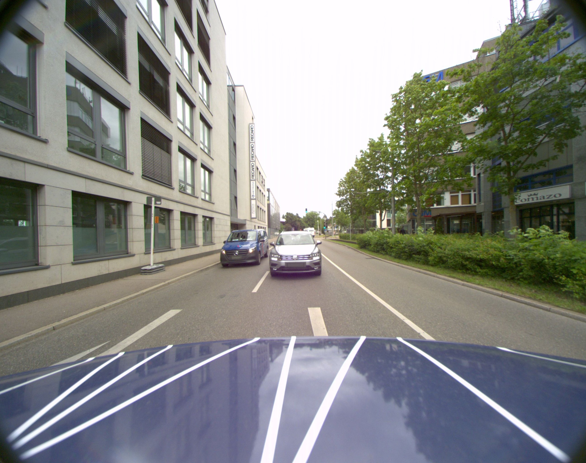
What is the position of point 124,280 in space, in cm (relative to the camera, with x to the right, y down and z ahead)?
(-605, 166, 736)

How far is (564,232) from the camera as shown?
1451cm

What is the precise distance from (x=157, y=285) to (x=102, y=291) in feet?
4.60

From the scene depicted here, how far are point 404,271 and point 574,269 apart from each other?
5.01m

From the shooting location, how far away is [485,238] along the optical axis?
12019mm

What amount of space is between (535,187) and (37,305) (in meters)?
23.5

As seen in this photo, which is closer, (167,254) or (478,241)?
(167,254)

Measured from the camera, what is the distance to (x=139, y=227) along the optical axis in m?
8.15

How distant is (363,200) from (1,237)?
114ft

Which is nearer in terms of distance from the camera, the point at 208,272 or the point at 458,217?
the point at 208,272

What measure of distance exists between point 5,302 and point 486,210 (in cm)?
2716

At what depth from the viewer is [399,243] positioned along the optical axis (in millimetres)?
10648

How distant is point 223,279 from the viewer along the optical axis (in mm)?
7910

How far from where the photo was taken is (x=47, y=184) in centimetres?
513

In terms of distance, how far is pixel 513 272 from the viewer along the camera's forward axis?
5296 millimetres

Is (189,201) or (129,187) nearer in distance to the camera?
(129,187)

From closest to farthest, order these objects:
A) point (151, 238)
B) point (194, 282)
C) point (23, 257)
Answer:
point (23, 257), point (194, 282), point (151, 238)

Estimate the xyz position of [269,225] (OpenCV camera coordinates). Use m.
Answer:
(-6.55, -2.32, 54.48)

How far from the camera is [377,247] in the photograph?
1408cm

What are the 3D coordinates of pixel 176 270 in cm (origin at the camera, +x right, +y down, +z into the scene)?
(-539, 169, 938)

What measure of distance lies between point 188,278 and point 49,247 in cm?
377

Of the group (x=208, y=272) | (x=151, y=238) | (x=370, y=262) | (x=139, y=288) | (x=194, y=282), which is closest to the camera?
(x=139, y=288)

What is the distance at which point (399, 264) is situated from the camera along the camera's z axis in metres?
10.2
